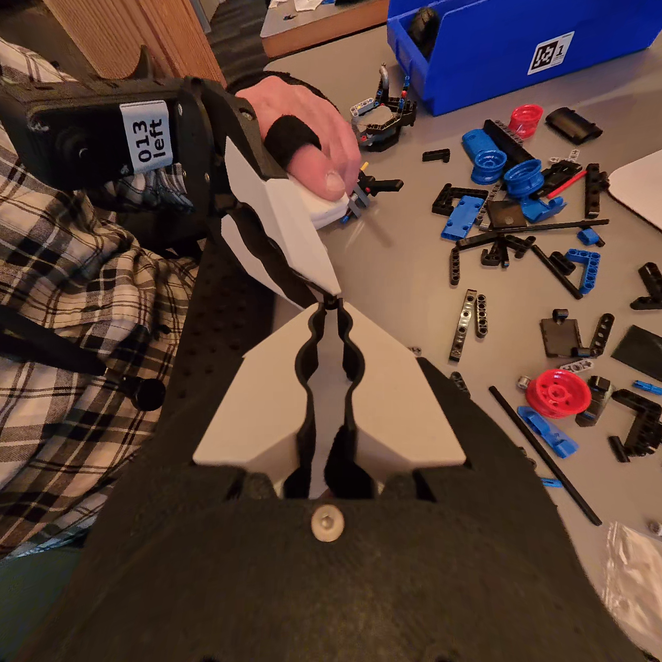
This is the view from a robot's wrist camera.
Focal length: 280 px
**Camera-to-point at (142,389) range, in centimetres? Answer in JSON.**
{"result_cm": 27.9}

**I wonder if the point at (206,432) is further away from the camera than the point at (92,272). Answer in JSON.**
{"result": false}

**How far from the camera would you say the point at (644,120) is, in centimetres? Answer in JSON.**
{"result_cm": 29.9}

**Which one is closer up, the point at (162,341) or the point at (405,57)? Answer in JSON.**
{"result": "point at (162,341)"}

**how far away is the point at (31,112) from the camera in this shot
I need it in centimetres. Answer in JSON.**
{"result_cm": 12.6}

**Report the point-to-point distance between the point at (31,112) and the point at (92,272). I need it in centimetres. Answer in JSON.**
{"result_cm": 19.7}

